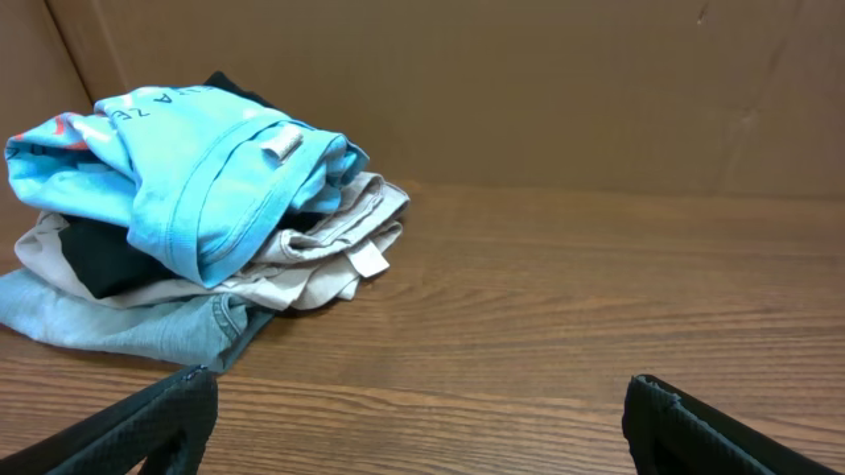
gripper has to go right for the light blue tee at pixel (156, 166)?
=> No
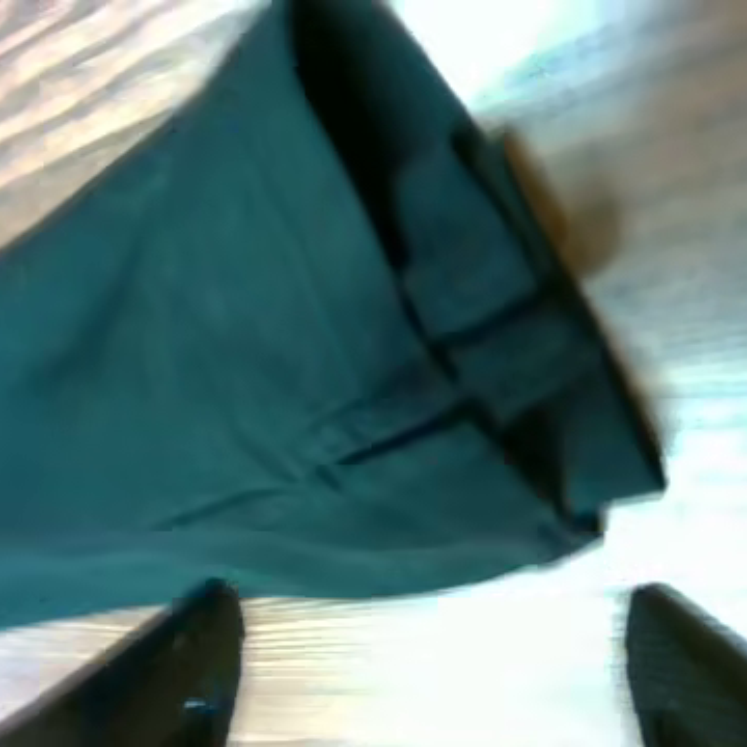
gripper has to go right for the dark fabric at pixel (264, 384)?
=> No
